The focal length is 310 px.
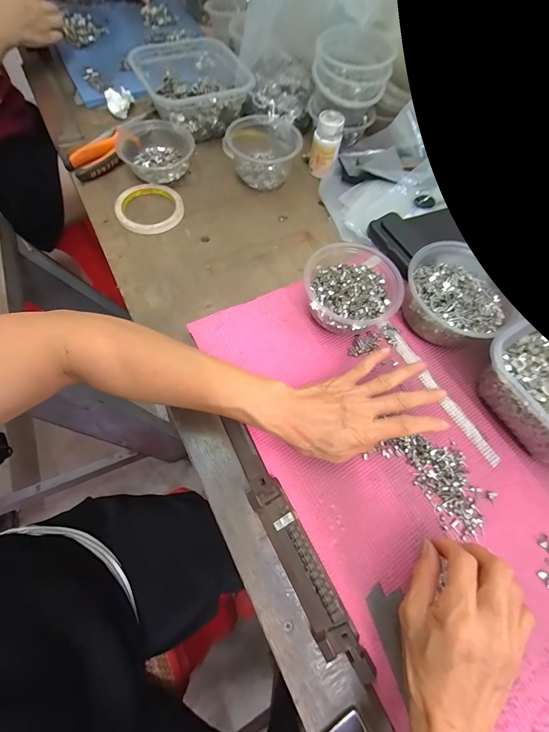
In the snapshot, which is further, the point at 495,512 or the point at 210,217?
the point at 210,217

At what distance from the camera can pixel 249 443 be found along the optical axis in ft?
1.038

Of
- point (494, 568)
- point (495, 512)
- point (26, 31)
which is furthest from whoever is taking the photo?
point (26, 31)

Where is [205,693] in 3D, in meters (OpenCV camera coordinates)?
(-0.174, 0.826, 0.789)

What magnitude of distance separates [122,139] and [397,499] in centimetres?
65.1

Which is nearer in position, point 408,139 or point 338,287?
point 338,287

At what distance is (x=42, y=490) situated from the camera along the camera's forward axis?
78.1 centimetres

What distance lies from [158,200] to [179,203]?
0.033 m

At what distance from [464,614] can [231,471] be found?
0.727ft

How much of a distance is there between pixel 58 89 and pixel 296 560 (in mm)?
831

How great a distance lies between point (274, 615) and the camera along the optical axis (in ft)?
0.938

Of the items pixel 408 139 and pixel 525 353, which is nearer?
pixel 525 353

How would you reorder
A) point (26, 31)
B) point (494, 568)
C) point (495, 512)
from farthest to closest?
point (26, 31)
point (495, 512)
point (494, 568)

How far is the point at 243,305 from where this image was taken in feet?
1.337

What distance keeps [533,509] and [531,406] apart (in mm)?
112

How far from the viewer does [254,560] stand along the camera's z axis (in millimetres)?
302

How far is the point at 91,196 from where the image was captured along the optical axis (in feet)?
1.557

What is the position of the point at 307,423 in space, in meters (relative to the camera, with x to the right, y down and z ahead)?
(0.030, 0.054, 0.293)

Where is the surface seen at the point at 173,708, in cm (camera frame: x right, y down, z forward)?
(-13.8, 46.9, 42.8)

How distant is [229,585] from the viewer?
47.6cm

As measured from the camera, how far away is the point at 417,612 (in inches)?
9.55

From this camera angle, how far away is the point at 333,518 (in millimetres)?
313

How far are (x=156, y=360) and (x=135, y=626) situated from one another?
0.372 meters
